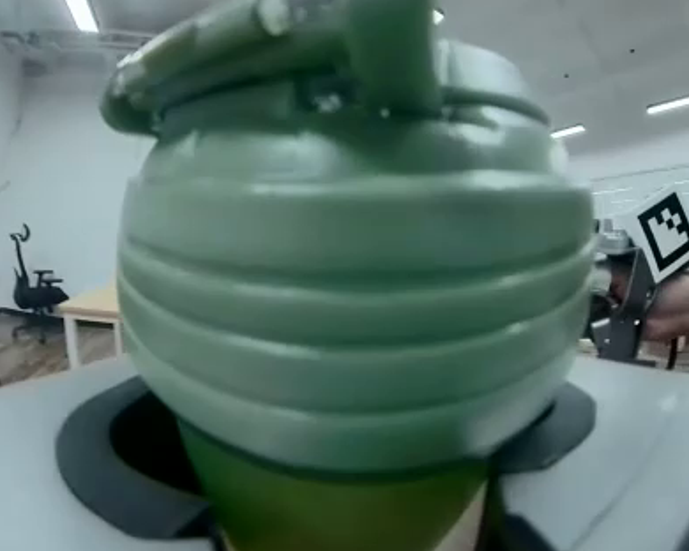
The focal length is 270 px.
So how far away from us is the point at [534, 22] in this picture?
Close to 174 cm.
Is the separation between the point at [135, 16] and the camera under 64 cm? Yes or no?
No.
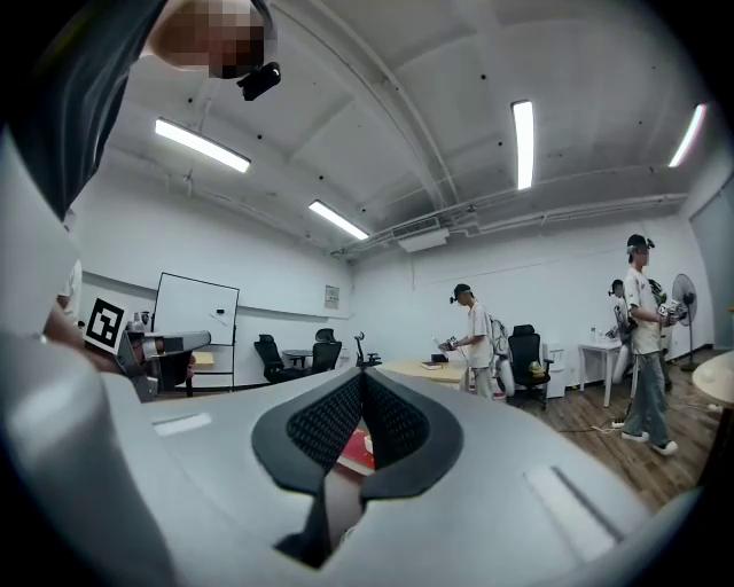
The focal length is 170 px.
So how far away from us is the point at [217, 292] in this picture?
Close to 221 cm.
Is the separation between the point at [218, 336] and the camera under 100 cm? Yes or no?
No.
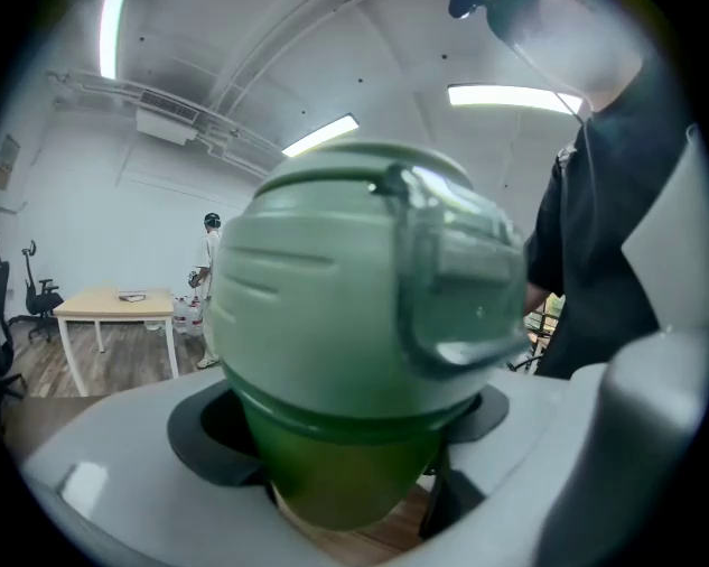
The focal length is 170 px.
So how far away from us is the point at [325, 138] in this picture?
Close to 167 cm.
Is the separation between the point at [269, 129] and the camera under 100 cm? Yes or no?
No.
